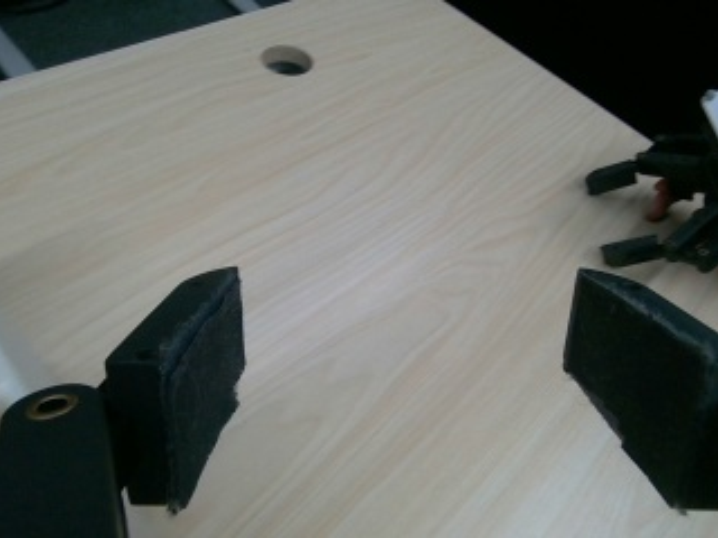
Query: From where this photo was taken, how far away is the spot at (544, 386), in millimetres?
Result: Roughly 322 millimetres.
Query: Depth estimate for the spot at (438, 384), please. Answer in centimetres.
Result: It's roughly 30.9 centimetres from the lens.
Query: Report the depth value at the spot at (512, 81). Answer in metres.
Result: 0.519 metres or so.
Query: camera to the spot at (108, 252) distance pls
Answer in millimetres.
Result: Depth: 316 millimetres.
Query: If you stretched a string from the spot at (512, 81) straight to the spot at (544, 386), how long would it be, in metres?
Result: Estimated: 0.344 metres.
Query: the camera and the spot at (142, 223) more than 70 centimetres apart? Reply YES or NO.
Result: NO.
